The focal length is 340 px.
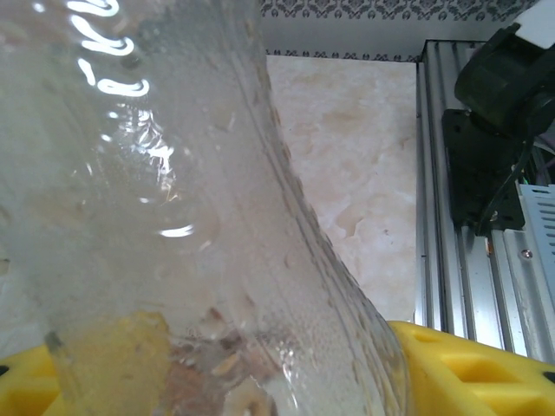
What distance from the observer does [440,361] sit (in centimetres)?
6.7

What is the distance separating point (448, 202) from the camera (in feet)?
1.28

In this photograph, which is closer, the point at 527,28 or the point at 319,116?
the point at 527,28

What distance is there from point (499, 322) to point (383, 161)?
0.723ft

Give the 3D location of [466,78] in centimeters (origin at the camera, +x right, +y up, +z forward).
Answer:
(19.3, 13.2, 33.6)

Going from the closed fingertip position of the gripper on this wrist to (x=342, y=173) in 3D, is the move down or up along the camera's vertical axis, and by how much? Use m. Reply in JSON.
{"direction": "up", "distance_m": 0.081}

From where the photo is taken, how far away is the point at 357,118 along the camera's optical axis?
49.5 centimetres

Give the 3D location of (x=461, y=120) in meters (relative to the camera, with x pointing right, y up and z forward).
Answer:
(0.260, 0.123, 0.463)

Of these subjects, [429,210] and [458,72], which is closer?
[429,210]

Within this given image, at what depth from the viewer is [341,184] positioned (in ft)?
1.38

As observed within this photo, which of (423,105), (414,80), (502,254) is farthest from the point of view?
(414,80)

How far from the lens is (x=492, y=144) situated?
0.36m

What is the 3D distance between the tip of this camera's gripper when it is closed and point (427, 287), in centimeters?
29.1

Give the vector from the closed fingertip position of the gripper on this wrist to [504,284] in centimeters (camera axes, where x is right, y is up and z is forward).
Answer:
(22.3, -3.7, 23.1)

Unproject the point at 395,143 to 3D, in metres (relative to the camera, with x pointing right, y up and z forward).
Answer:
(0.166, 0.091, 0.457)

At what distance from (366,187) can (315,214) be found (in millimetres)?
75

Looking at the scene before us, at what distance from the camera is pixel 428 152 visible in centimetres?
44.4

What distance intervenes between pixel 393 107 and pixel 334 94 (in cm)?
9.4

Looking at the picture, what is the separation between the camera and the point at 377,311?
1.035 ft

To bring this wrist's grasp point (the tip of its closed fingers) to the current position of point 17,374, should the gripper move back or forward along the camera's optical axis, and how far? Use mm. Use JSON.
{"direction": "back", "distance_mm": 32}

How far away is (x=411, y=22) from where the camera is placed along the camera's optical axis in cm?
59.5

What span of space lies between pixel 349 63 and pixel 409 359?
1.960 feet

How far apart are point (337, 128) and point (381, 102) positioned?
9.1 cm

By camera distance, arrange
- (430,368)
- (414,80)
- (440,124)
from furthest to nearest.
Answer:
(414,80), (440,124), (430,368)

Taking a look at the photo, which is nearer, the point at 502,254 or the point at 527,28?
the point at 527,28

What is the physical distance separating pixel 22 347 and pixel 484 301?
444 mm

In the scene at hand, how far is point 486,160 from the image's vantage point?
1.251 feet
